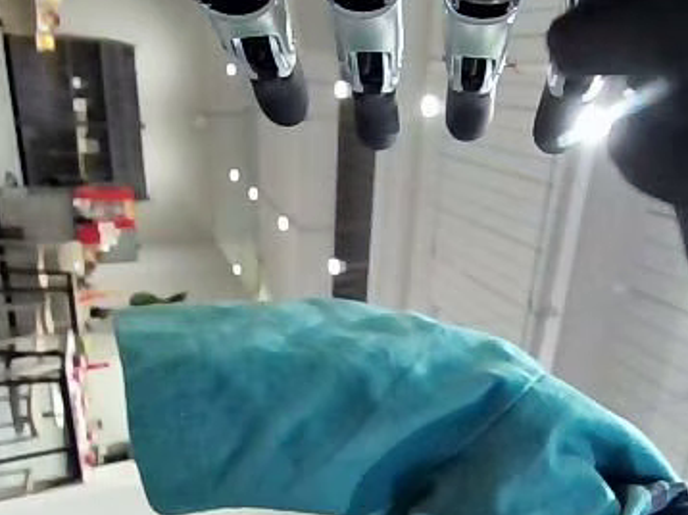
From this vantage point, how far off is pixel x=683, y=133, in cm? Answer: around 5.7 cm
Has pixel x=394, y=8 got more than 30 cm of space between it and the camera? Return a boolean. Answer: false
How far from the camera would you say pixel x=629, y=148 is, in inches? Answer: around 2.5 in
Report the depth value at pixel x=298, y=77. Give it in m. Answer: around 0.183 m
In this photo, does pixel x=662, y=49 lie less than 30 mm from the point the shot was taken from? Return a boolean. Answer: false
